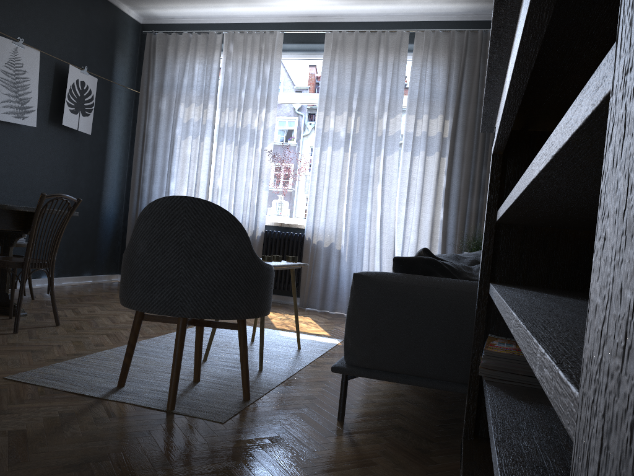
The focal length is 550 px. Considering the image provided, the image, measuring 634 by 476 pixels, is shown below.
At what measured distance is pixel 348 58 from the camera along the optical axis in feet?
17.8

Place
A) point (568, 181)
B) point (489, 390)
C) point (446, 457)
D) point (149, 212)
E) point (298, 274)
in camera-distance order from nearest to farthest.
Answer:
point (568, 181), point (489, 390), point (446, 457), point (149, 212), point (298, 274)

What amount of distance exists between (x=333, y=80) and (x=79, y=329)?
3403 mm

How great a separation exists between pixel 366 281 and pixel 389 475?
2.24 feet

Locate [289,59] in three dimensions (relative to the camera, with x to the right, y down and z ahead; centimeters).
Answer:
(-30, -205, 600)

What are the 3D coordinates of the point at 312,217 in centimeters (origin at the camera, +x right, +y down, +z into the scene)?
(-5, -29, 550)

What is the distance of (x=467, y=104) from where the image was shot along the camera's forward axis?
16.8 ft

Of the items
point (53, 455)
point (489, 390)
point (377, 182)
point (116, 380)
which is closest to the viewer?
point (489, 390)

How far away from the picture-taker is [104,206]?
5.95 metres

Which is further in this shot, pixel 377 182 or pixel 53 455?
pixel 377 182

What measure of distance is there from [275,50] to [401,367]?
4395mm

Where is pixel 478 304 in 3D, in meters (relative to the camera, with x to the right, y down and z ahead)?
(0.54, 0.19, 1.82)

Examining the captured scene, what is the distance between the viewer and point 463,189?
5.09m

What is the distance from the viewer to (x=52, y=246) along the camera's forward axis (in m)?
3.34

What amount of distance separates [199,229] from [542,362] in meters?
1.66

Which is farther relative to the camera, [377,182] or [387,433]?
[377,182]

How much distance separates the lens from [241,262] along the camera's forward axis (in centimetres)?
213

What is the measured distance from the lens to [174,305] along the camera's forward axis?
2.07 m

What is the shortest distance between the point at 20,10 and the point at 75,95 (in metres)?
0.82

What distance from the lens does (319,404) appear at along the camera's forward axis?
2343 mm

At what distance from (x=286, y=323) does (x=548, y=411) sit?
330 cm

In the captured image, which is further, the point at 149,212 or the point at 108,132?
the point at 108,132

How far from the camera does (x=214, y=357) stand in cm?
299
